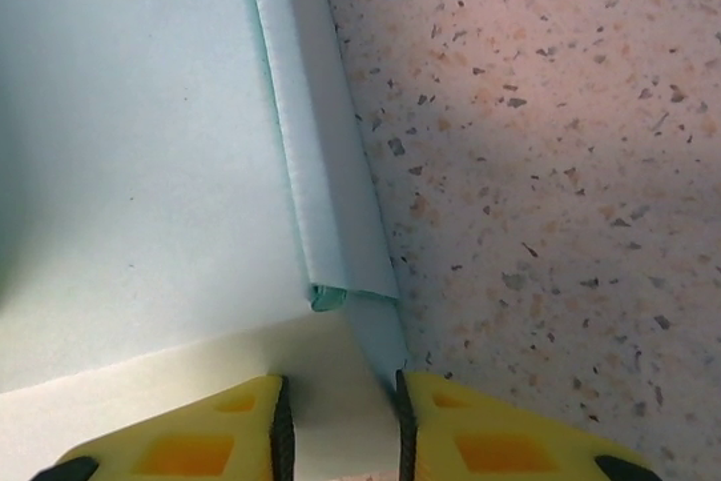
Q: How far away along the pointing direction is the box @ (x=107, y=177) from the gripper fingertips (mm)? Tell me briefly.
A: Something like 26 millimetres.
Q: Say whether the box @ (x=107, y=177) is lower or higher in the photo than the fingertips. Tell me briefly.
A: The box @ (x=107, y=177) is higher in the photo.
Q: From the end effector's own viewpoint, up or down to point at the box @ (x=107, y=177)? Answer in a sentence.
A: It's up.
